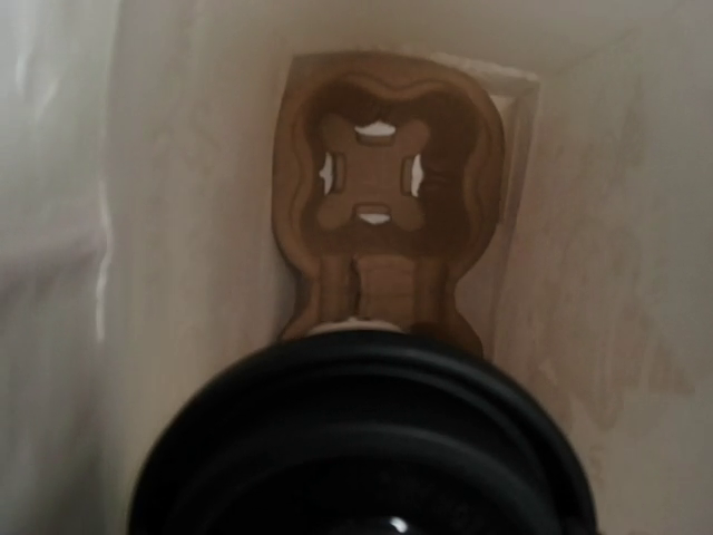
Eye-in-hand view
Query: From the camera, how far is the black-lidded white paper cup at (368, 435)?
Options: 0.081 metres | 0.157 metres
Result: 0.081 metres
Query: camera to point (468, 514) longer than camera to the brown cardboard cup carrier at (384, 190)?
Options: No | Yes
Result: No
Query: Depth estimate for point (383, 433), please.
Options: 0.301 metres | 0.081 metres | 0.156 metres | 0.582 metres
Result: 0.081 metres
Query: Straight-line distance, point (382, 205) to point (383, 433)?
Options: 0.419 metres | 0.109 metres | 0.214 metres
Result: 0.214 metres
